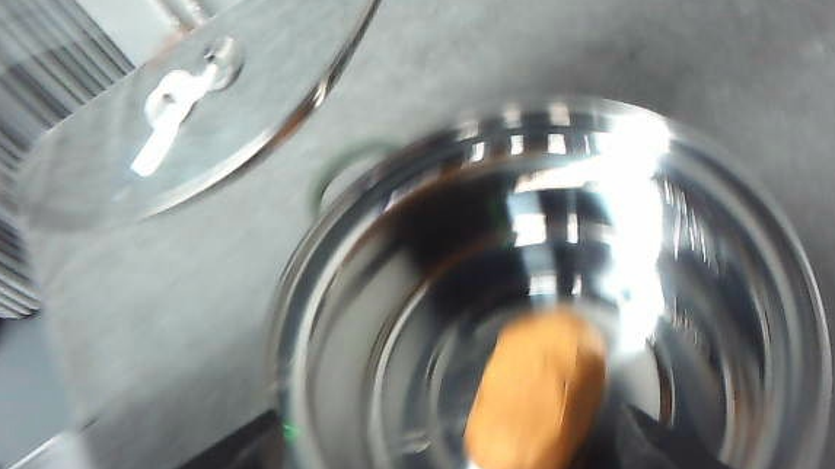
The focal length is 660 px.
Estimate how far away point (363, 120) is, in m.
0.546
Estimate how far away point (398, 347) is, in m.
0.386
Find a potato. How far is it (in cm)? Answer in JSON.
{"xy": [538, 396], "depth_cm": 29.6}
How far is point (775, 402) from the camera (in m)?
0.248
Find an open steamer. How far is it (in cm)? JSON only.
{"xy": [394, 347], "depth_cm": 38.5}
